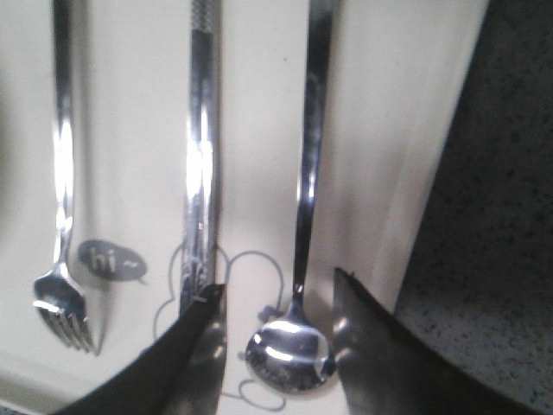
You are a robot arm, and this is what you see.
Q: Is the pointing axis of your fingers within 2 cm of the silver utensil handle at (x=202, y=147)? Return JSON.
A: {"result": false}
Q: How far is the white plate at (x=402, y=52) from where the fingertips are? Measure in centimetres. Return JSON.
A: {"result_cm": 9}
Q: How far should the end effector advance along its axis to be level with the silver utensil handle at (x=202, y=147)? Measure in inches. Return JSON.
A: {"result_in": 2}
